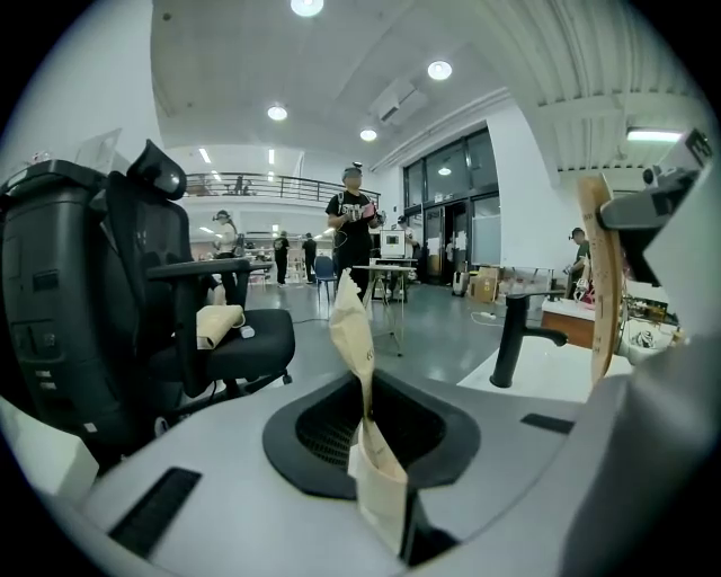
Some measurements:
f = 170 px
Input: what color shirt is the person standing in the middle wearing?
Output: Black
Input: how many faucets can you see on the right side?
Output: There is one faucet.
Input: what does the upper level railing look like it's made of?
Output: Metal, by the look of it
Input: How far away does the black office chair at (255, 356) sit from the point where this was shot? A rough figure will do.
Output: around 0.4 meters
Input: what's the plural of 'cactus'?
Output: Cacti (or cactuses)
